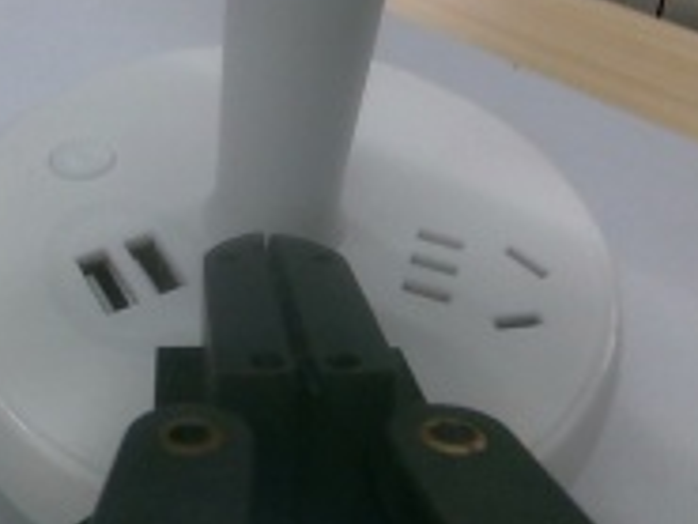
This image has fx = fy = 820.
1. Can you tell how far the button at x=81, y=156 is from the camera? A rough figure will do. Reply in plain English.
From where the picture was taken, the button at x=81, y=156 is about 6 inches away.
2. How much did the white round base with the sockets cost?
Can't tell from the photo.
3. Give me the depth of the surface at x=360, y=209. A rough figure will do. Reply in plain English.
Judging by eye, the surface at x=360, y=209 is 6 inches from the camera.
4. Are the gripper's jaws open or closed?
Closed, or very nearly so.
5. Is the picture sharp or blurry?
It's somewhat blurry.
